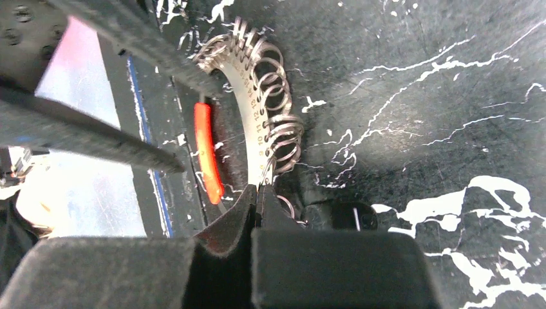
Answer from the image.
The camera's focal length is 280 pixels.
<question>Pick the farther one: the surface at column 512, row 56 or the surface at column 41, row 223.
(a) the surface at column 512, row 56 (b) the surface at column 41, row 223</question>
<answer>b</answer>
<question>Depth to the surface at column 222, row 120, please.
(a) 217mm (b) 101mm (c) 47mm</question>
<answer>a</answer>
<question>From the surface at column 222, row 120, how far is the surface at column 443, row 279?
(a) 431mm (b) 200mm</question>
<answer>b</answer>
